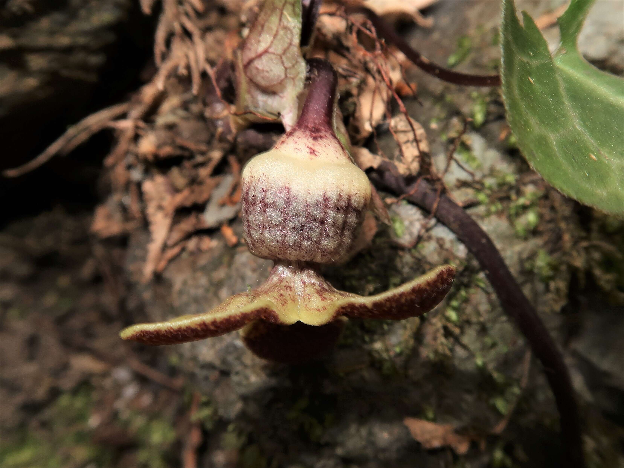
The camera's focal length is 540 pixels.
dist the dried brown leaf seen at 437,435 to the dark purple stem seen at 424,60: 5.1 cm.
